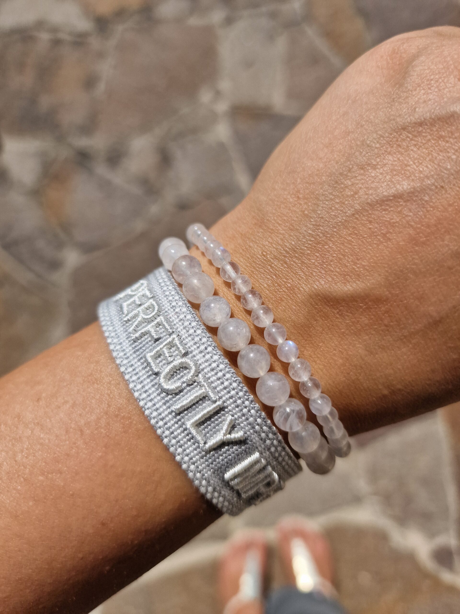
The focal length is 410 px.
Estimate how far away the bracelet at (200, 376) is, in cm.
10.1
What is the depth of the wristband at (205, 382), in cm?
10.1
